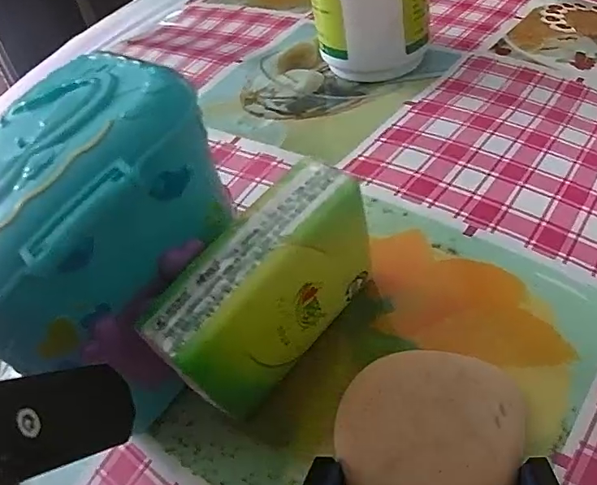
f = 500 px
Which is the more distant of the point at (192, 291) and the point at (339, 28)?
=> point at (339, 28)
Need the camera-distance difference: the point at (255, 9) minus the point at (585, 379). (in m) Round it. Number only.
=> 0.23
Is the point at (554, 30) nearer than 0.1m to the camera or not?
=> No.
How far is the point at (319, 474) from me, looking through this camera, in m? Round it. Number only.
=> 0.10
